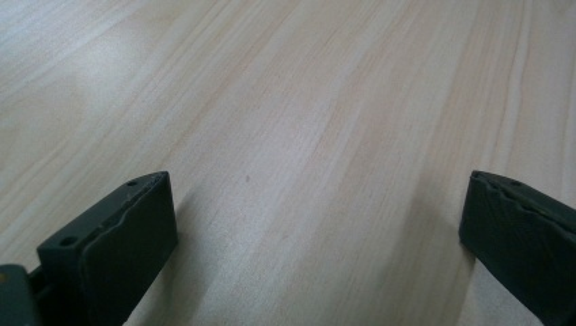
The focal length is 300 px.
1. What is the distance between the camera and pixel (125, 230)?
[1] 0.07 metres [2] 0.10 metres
[1]
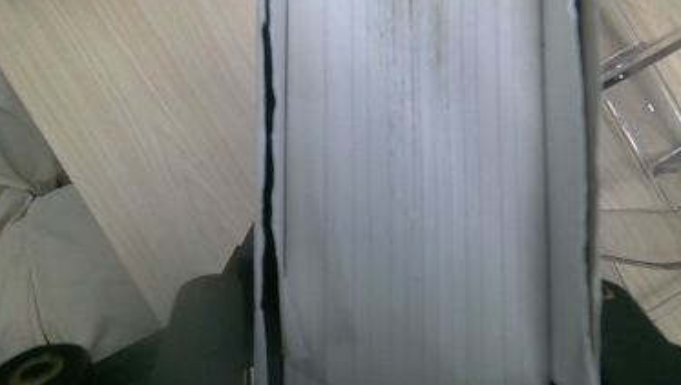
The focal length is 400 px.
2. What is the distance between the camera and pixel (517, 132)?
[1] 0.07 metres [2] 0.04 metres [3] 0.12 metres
[1]
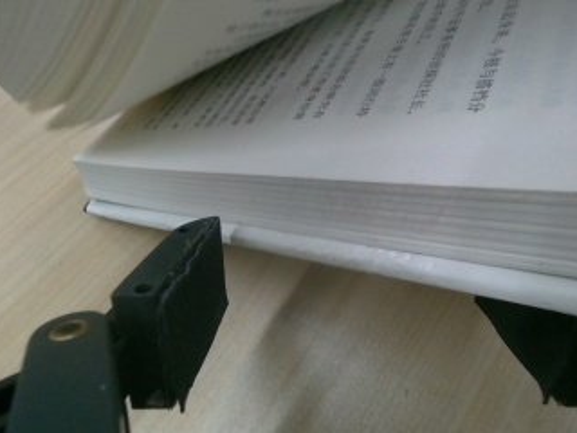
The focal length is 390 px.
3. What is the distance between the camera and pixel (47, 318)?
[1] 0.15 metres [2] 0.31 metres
[1]
